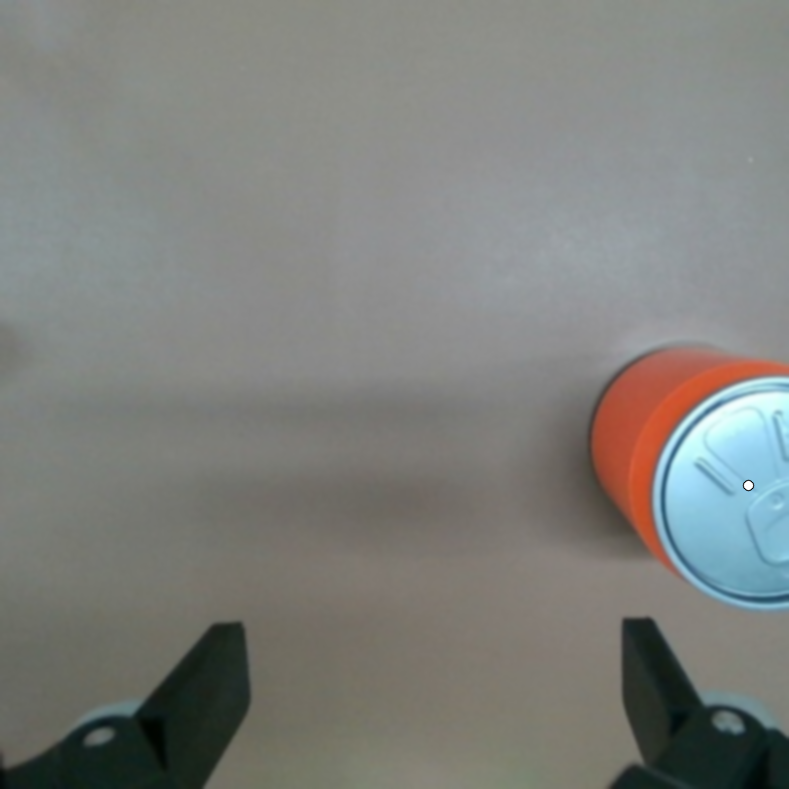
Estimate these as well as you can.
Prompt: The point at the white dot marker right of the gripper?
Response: Yes

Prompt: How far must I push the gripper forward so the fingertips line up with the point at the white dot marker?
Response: About 270 mm

